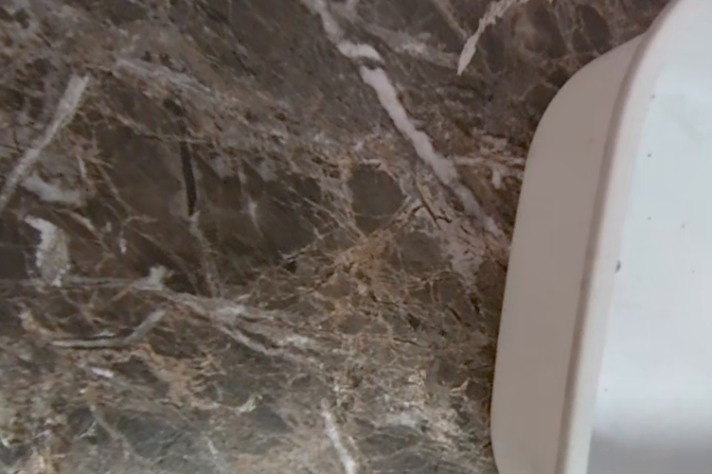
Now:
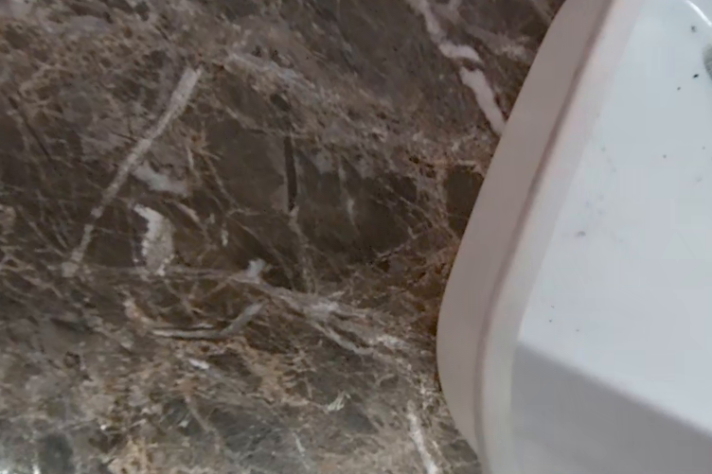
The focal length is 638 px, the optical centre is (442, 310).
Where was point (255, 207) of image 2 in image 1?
[153, 214]
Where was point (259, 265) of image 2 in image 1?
[161, 271]
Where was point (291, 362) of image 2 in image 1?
[199, 367]
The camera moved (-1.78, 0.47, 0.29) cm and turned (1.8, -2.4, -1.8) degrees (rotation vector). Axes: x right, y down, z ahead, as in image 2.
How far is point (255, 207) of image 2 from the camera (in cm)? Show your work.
In image 1: (153, 214)
Lens distortion: small
Corrected for the turn = (153, 214) rotated by (-1.8, 2.4, 1.8) degrees = (189, 228)
Parallax in x = 189 - 255 = -66 px
Pixels from centre = 189 - 442 = -253 px
Depth = (focal length · move right - pixels from centre · move ahead) / parallax = (638 · (-1.78) - (-253) · 0.29) / (-66) = (-1135.64 - (-73.37)) / (-66) = -1062.27 / (-66) = 16.1 cm
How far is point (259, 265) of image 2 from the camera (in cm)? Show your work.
In image 1: (161, 271)
Lens distortion: small
Corrected for the turn = (161, 271) rotated by (-1.8, 2.4, 1.8) degrees = (194, 283)
Parallax in x = 194 - 259 = -65 px
Pixels from centre = 194 - 442 = -248 px
Depth = (focal length · move right - pixels from centre · move ahead) / parallax = (638 · (-1.78) - (-248) · 0.29) / (-65) = (-1135.64 - (-71.92)) / (-65) = -1063.72 / (-65) = 16.4 cm
